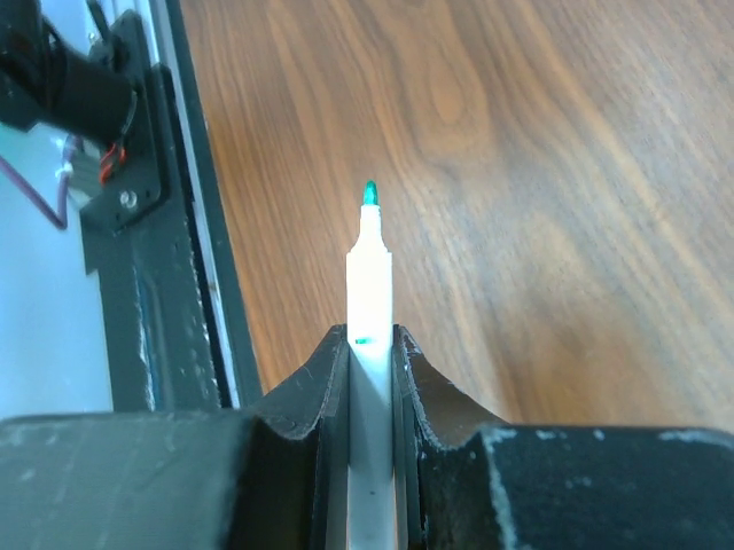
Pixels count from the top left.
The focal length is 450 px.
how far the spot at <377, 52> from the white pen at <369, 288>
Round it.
It's about 21cm.
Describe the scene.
A dark two-fingered gripper holds a white marker with a green tip, pointing away from the camera. Behind it is a brown wood-grain surface. On the left are a dark metal edge, black hardware and a purple cable.
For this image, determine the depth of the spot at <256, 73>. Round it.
Around 33cm.
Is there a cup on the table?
No, there is no cup on the table.
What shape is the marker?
It is a long, thin cylinder that narrows toward the tip.
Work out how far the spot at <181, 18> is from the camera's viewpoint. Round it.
About 38cm from the camera.
